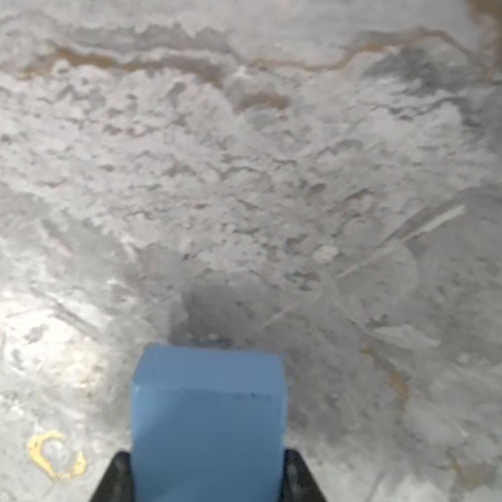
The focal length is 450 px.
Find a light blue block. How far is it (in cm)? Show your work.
Position in the image: (209, 399)
Endpoints: (135, 489), (280, 489)
Apparent size = 280 - 135 = 145 px
Real size ≈ 2.7 cm
Depth = focal length * real size / apparent size = 450 * 2.7 / 145 = 8.4 cm
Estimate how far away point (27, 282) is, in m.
0.100
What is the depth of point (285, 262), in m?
0.099
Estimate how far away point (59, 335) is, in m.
0.102
